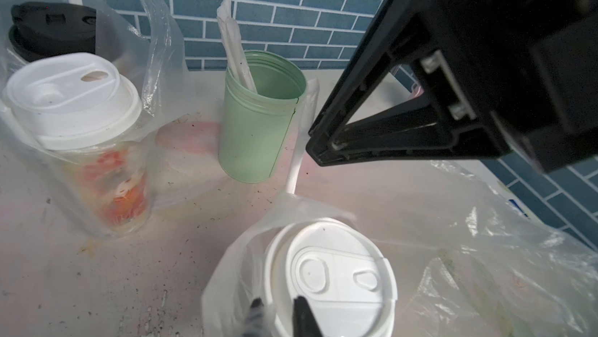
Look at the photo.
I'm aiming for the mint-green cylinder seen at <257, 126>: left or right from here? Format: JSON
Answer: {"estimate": "left"}
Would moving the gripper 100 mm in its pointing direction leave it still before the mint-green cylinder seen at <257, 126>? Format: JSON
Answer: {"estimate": true}
